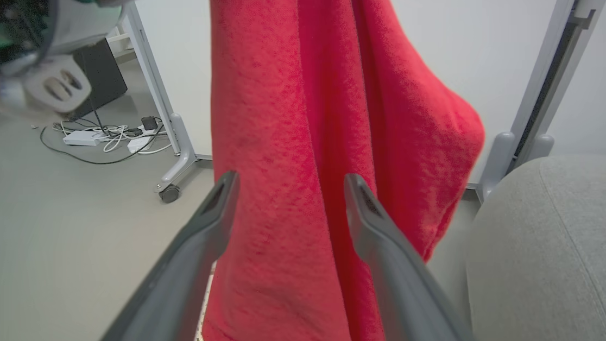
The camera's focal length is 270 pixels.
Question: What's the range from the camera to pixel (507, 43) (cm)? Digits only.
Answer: 51.1

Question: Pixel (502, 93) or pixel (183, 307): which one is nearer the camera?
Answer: pixel (183, 307)

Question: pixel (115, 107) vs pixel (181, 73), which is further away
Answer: pixel (115, 107)

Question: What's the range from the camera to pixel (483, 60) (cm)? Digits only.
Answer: 54.1

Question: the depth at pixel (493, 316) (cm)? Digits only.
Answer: 33.7

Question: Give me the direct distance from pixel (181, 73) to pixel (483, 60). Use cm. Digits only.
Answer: 76.5

